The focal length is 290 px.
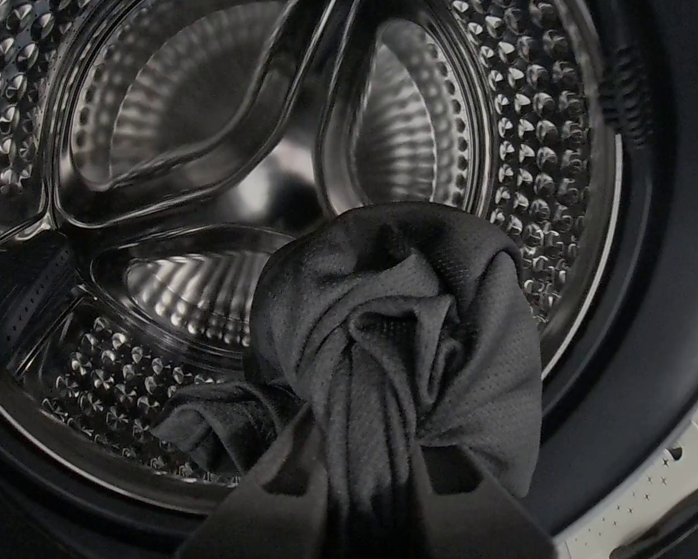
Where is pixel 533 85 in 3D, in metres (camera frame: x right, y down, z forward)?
(0.177, -0.179, 0.205)

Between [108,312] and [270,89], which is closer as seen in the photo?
[270,89]

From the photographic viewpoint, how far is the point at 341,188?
0.27 m

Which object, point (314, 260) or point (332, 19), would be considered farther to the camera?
point (332, 19)

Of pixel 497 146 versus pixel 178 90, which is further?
pixel 497 146

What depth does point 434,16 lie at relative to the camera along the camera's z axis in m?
0.22

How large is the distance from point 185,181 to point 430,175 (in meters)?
0.27

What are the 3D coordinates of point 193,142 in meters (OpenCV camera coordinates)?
(-0.146, -0.122, 0.230)

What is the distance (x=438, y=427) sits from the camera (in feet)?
0.23

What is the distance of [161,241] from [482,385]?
31.2cm

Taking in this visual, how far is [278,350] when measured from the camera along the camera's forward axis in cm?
9.4

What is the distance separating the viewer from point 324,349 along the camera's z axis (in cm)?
7.8

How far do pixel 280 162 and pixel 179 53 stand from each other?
15.6 cm

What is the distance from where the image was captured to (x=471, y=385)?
0.226 ft

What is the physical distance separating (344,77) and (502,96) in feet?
0.57

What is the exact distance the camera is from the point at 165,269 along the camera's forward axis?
31.0cm

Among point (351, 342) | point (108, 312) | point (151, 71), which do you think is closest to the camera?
point (351, 342)

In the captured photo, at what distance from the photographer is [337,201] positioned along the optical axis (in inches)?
10.51

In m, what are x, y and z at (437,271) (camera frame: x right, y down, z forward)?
(0.026, -0.002, 0.083)

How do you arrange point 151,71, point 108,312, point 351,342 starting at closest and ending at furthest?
point 351,342
point 151,71
point 108,312

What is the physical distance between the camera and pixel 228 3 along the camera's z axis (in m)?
0.19

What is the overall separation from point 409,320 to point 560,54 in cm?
25.9

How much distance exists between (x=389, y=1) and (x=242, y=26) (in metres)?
0.15
